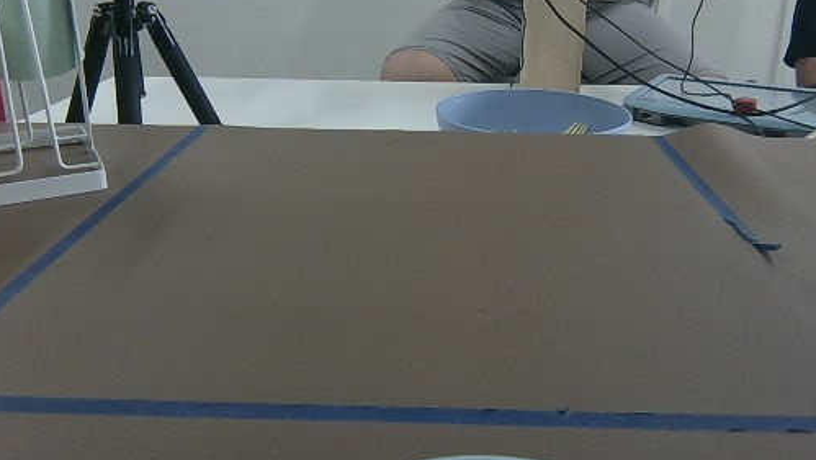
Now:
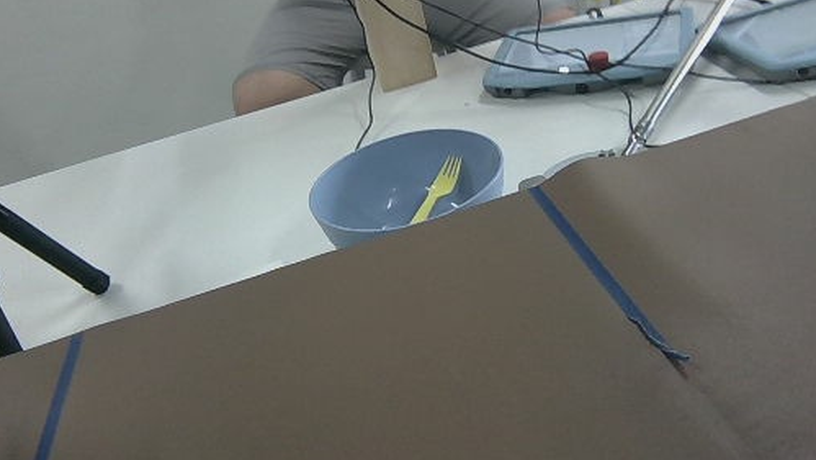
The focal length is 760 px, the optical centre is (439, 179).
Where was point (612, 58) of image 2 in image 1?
[760, 106]
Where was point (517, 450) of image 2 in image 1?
[583, 267]
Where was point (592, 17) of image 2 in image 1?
[747, 83]
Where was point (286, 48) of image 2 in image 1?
[445, 39]
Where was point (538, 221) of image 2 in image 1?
[654, 154]
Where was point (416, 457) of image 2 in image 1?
[482, 249]
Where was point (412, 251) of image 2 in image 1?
[523, 144]
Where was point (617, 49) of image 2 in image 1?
[766, 103]
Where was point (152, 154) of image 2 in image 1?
[298, 84]
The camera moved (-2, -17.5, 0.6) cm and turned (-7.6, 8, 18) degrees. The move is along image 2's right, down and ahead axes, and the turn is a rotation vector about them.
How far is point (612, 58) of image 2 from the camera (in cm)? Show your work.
In image 1: (760, 106)
Lens distortion: small
With the camera's turn undone = (760, 106) rotated by (7.6, -8, -18) degrees = (598, -69)
Shift in y = -69 − 58 = -127 px
Pixels from centre = -69 − 179 = -248 px
Depth = (focal length × move down − pixels from centre × move ahead) / shift = (760 × (-17.5) − (-248) × 0.6) / (-127) = (-13300 − (-148.8)) / (-127) = -13151.2 / (-127) = 103.6 cm
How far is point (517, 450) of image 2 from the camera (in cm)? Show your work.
In image 1: (583, 267)
Lens distortion: small
With the camera's turn undone = (583, 267) rotated by (7.6, -8, -18) degrees = (481, 135)
Shift in y = 135 − 450 = -315 px
Pixels from centre = 135 − 179 = -44 px
Depth = (focal length × move down − pixels from centre × move ahead) / shift = (760 × (-17.5) − (-44) × 0.6) / (-315) = (-13300 − (-26.4)) / (-315) = -13273.6 / (-315) = 42.1 cm
